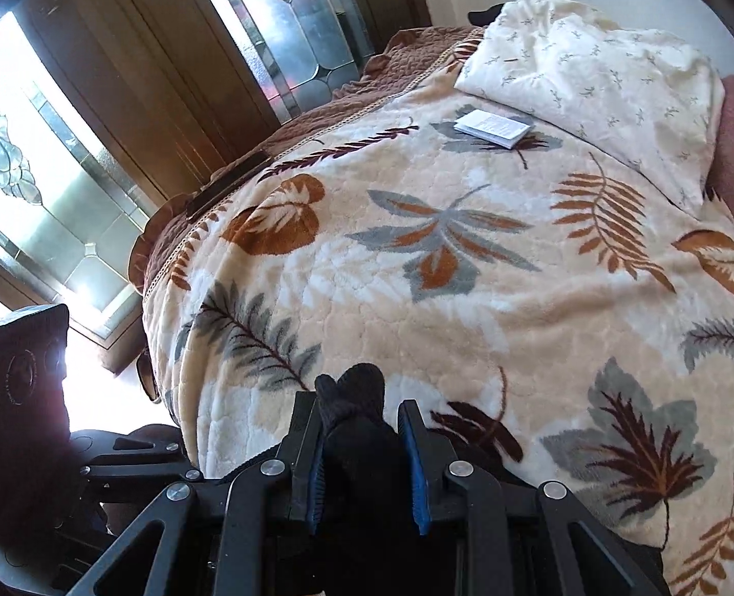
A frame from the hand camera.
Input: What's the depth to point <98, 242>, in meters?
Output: 0.670 meters
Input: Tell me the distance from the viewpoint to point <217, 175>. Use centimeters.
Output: 47.1 centimeters
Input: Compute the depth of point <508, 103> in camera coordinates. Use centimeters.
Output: 35.0 centimeters
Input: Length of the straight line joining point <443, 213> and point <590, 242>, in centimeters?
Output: 14.6 centimeters
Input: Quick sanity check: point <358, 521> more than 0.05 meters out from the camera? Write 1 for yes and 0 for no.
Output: 1
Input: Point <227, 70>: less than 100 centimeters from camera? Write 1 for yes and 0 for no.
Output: 1
